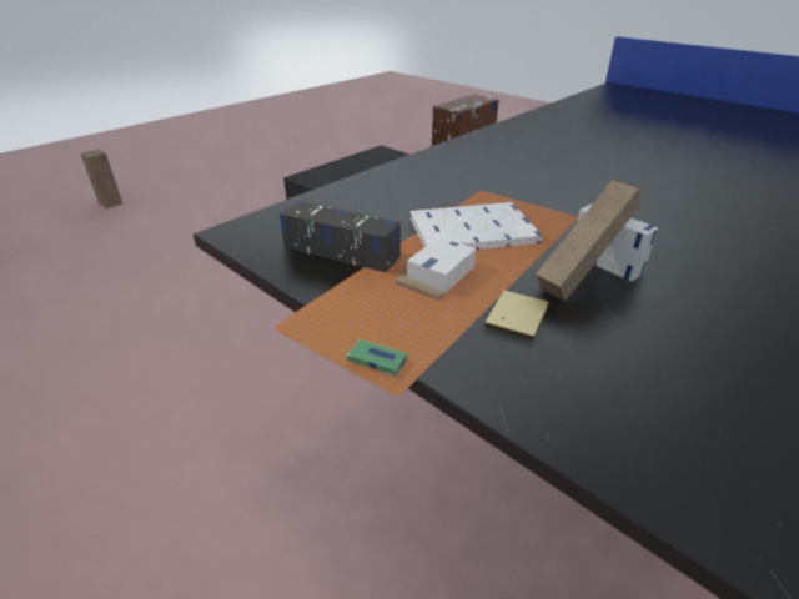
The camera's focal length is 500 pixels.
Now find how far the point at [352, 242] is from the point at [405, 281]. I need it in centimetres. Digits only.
11.5

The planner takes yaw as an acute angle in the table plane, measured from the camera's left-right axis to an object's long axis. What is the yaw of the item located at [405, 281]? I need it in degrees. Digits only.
36

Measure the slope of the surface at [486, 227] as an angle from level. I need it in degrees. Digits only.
0

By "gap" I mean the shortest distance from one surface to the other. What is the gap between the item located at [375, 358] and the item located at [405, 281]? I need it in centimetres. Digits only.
14.4

